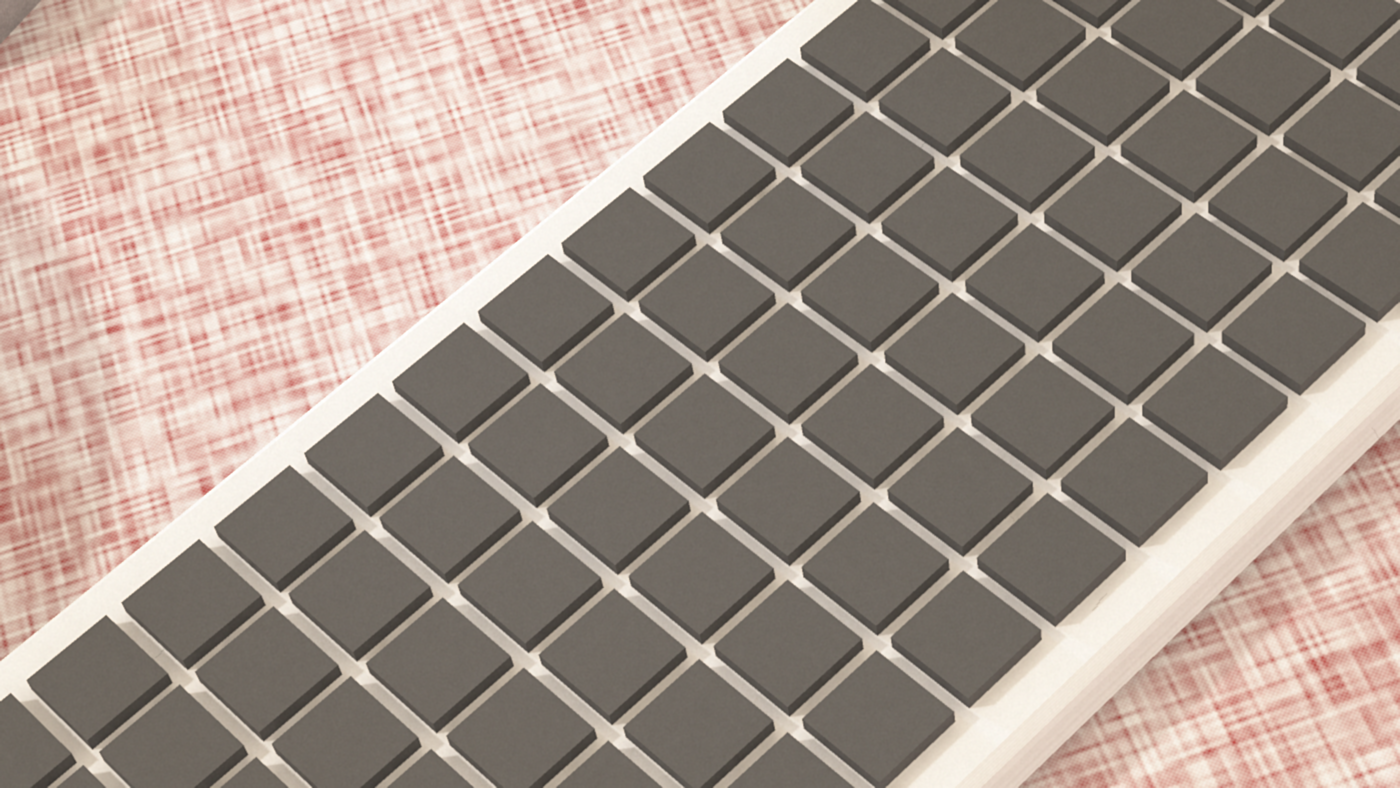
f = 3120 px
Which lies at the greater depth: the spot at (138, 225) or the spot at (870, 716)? spot at (138, 225)
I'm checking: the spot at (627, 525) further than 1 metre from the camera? Nope.
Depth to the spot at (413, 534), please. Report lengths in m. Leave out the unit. 0.492
